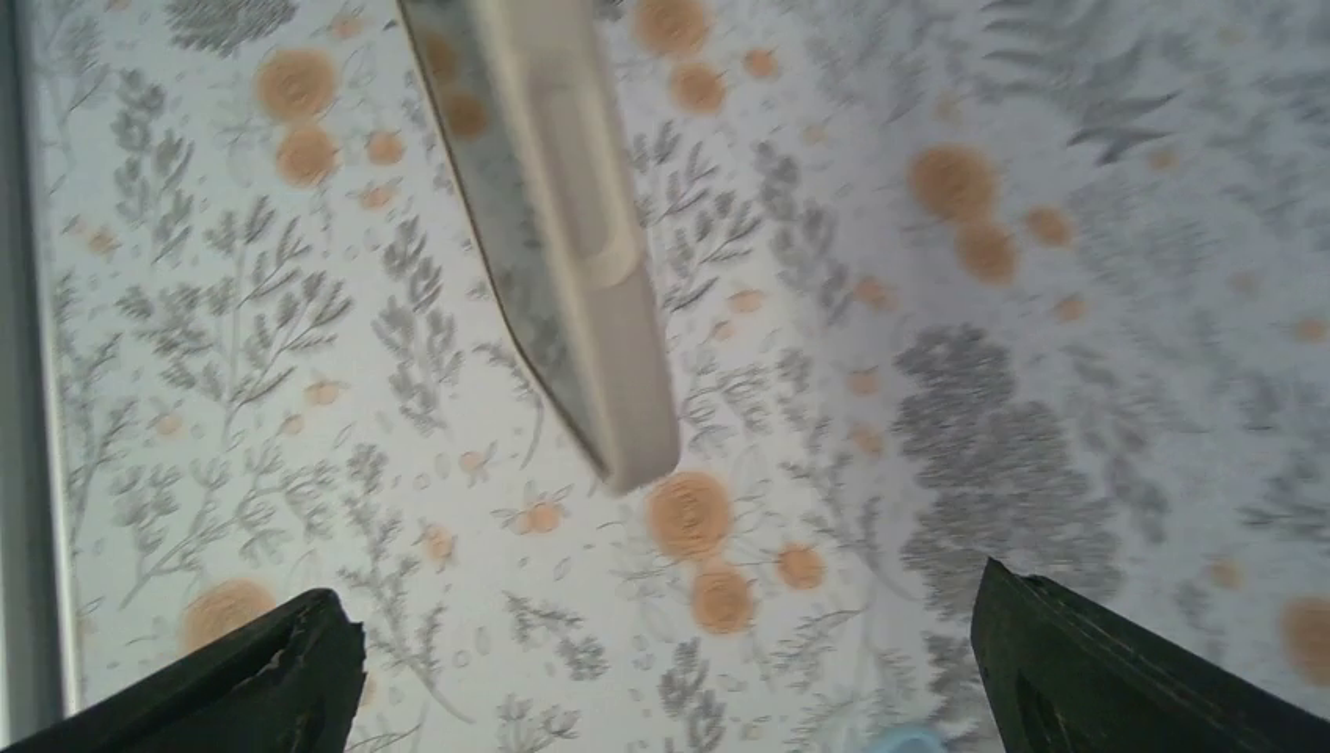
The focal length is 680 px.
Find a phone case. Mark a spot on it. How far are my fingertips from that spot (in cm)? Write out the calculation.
Where the fingertips would meet: at (681, 622), depth ≈ 9.5 cm
Phone case: at (546, 66), depth ≈ 7.0 cm
Ahead = object depth − fingertip depth = 7.0 − 9.5 = -2.5 cm
Right of the fingertips ≈ -1.5 cm
Down from the fingertips ≈ -6.7 cm
Straight-line distance = √(ahead² + right² + down²) = √((-2.5)² + (-1.5)² + (-6.7)²) = 7.3 cm
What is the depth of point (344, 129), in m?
0.336
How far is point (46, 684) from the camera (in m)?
0.277
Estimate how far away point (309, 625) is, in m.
0.083
